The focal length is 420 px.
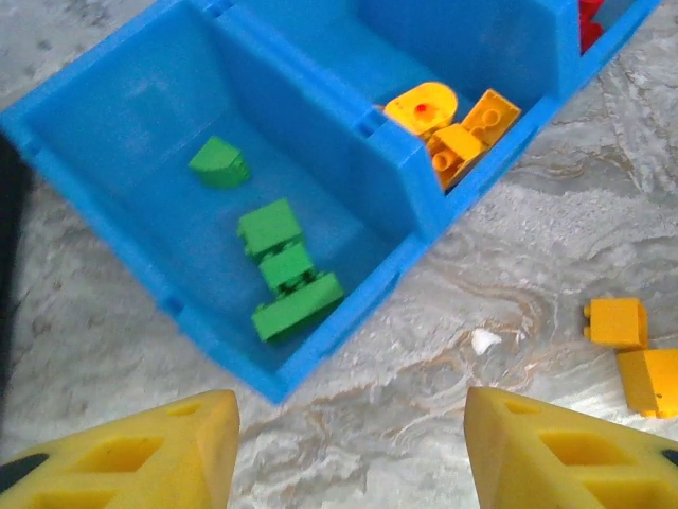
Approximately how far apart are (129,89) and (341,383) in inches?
9.95

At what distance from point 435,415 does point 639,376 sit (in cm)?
13.9

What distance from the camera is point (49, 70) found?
412mm

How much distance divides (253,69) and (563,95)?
22.6 cm

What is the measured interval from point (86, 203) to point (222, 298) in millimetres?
122

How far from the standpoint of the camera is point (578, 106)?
1.216 ft

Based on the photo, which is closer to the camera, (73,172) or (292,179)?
(73,172)

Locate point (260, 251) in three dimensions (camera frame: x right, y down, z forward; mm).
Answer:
(-60, -2, 299)

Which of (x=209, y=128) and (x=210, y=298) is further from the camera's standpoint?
(x=209, y=128)

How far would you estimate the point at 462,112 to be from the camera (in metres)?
0.366

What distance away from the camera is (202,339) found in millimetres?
204

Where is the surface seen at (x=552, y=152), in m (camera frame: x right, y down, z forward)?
(0.180, -0.089, 0.357)

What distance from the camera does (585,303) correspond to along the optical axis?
31.5 cm

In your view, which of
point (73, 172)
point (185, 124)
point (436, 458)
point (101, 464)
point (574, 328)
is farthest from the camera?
point (185, 124)

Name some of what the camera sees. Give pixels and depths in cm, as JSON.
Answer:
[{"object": "green bin", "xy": [127, 159], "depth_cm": 32.4}]

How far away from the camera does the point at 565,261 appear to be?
32.6 centimetres

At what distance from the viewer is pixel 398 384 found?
301mm

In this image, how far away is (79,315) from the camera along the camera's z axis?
32.5 centimetres
